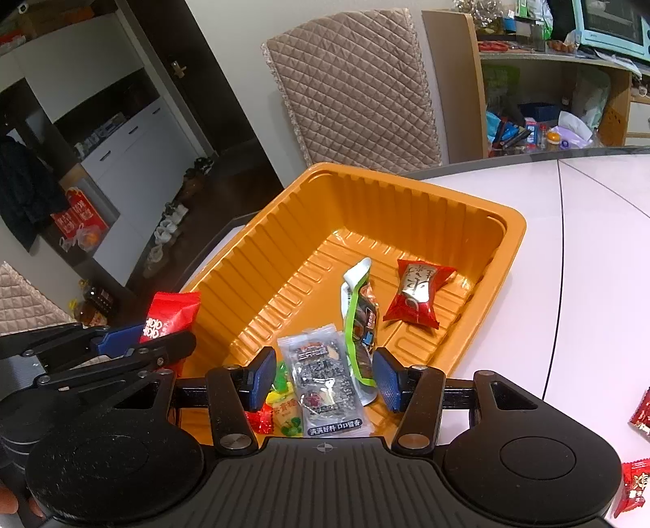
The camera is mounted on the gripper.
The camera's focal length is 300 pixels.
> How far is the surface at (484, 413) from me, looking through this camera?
Depth: 6.3 centimetres.
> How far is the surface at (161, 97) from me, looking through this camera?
Depth: 208.8 centimetres.
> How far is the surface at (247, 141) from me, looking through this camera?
Depth: 262.4 centimetres.
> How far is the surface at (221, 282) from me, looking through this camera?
Depth: 25.9 centimetres.
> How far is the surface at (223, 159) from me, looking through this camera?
Depth: 262.7 centimetres.
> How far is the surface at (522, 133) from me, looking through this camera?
Depth: 65.6 centimetres.
